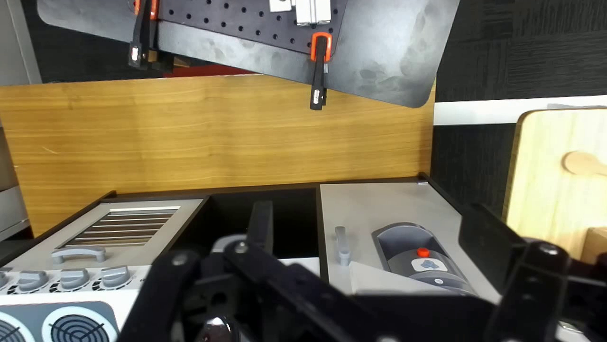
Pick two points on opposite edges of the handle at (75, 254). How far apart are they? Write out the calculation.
Physical size ≈ 9.8 cm
Endpoints: (51, 255), (104, 254)
Size in the image = √((104 − 51)² + (255 − 254)²) = 53 px
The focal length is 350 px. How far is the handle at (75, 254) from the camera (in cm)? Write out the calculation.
Distance from the camera = focal length × physical size ÷ size in the image = 350 × 9.8 ÷ 53 = 64.7 cm
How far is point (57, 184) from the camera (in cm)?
100.2
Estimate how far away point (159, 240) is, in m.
0.71
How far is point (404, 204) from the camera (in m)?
0.80
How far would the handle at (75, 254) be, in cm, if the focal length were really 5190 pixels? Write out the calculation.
Distance from the camera = focal length × physical size ÷ size in the image = 5190 × 9.8 ÷ 53 = 959.7 cm
